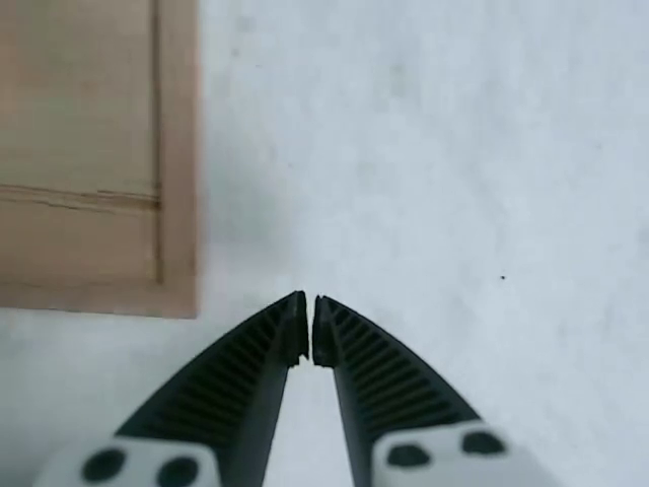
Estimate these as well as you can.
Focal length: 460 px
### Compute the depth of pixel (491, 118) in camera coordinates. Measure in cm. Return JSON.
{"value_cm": 13.9}

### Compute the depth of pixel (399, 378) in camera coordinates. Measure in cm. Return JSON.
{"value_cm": 9.5}

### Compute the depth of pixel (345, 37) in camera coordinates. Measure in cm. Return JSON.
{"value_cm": 13.2}

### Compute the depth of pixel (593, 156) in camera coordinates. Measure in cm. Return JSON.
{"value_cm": 14.3}

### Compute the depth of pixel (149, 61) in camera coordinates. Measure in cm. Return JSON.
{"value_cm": 13.1}

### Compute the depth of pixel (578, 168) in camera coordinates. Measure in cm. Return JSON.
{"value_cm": 14.4}

